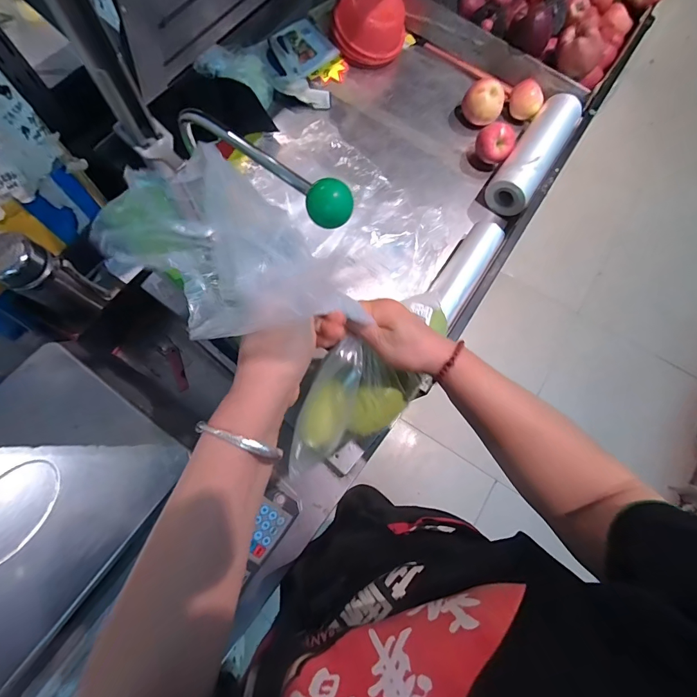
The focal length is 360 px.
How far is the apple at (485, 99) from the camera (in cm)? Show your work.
Opposite edges: (483, 77), (483, 127)
True span ≈ 11.2 cm
Span in the image = 127 - 77 = 50 px
Depth = focal length * true span / span in the image = 360 * 11.2 / 50 = 80.6 cm
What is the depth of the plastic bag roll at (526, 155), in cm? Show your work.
Opposite edges: (574, 95), (495, 214)
True span ≈ 31.3 cm
Span in the image = sqrt((574 - 495)^2 + (214 - 95)^2) = 143 px
Depth = focal length * true span / span in the image = 360 * 31.3 / 143 = 78.8 cm
